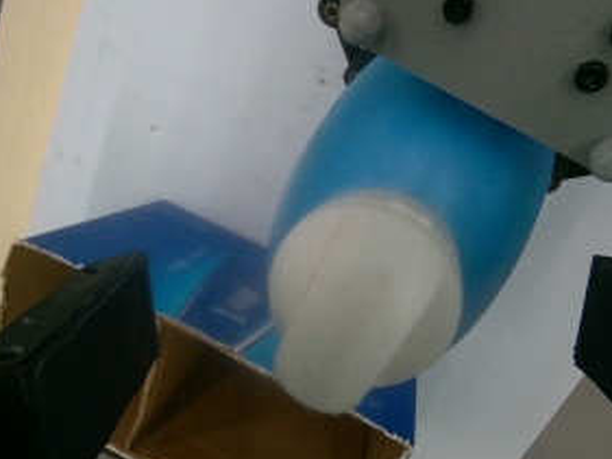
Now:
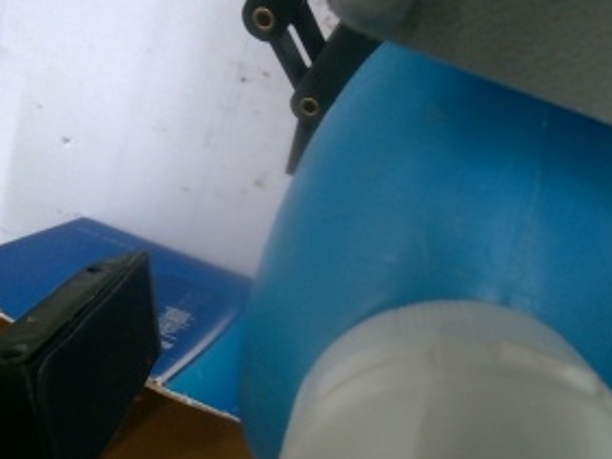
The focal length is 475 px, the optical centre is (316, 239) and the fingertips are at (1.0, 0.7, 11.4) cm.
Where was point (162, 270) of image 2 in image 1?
[233, 254]
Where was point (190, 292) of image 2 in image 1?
[257, 275]
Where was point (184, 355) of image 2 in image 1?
[256, 329]
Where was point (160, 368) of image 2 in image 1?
[234, 340]
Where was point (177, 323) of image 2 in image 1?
[248, 301]
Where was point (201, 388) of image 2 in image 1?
[272, 359]
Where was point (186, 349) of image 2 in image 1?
[257, 324]
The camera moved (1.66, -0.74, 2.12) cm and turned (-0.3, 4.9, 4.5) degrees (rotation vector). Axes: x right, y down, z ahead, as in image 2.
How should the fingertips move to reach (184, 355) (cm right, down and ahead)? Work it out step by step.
Match in image 1: (256, 329)
Lens distortion: small
Corrected for the turn = (256, 329) rotated by (0.3, -4.9, -4.5) degrees = (222, 334)
Parallax in x = 222 − 184 = 38 px
Pixels from centre = 222 − 316 = -94 px
Depth = (focal length × move right − pixels from centre × move ahead) ÷ parallax = (475 × 1.66 − (-94) × 2.12) ÷ 38 = (788.5 − (-199.28)) ÷ 38 = 987.78 ÷ 38 = 26.0 cm
Right of the camera = (x − centre x) × depth ÷ focal length = (184 − 316) × 26.0 ÷ 475 = -7.2 cm
Down from the camera = (y − centre y) × depth ÷ focal length = (355 − 239) × 26.0 ÷ 475 = 6.3 cm
Offset = (right, down, depth) − fingertips = (-7.2, 6.3, 26.0) − (1.0, 0.7, 11.4) = (-8.2, 5.6, 14.6) cm
If I closed now, would that point be between the fingertips? no
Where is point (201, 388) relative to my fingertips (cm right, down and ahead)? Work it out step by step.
Match in image 1: (272, 359)
Lens distortion: small
Corrected for the turn = (272, 359) rotated by (0.3, -4.9, -4.5) degrees = (240, 362)
Parallax in x = 240 − 201 = 39 px
Pixels from centre = 240 − 316 = -76 px
Depth = (focal length × move right − pixels from centre × move ahead) ÷ parallax = (475 × 1.66 − (-76) × 2.12) ÷ 39 = (788.5 − (-161.12)) ÷ 39 = 949.62 ÷ 39 = 24.3 cm
Right of the camera = (x − centre x) × depth ÷ focal length = (201 − 316) × 24.3 ÷ 475 = -5.9 cm
Down from the camera = (y − centre y) × depth ÷ focal length = (388 − 239) × 24.3 ÷ 475 = 7.6 cm
Offset = (right, down, depth) − fingertips = (-5.9, 7.6, 24.3) − (1.0, 0.7, 11.4) = (-6.9, 6.9, 12.9) cm
If I closed now, would that point be between the fingertips? no
